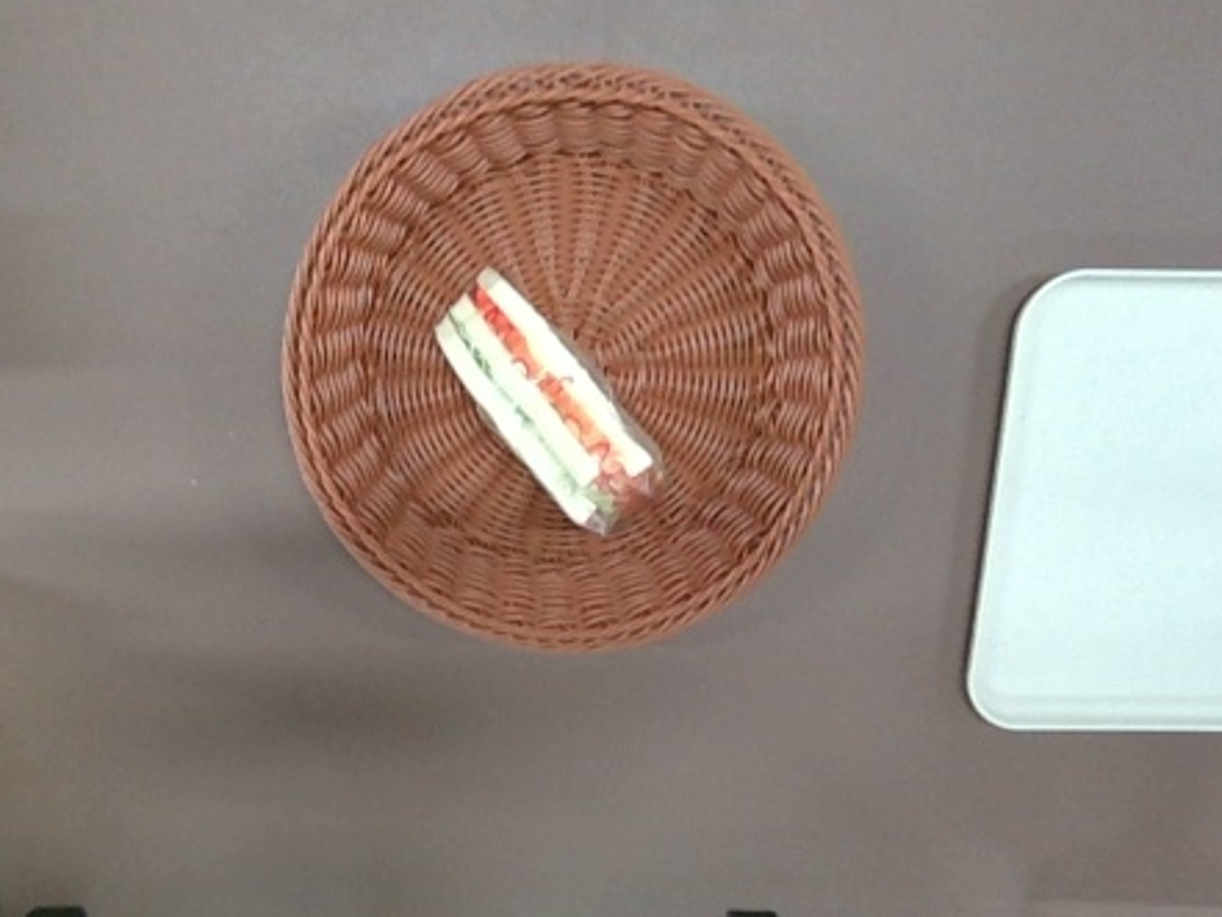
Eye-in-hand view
To pick up the sandwich, how wide is it across?
=> Approximately 5.1 cm
Does this frame include the tray? True or false?
=> True
With the gripper opened to 68 cm, will the shallow basket seen at 392,220 fit between the fingers? True or false?
=> True
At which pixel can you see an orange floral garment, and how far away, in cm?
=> Orange floral garment not found
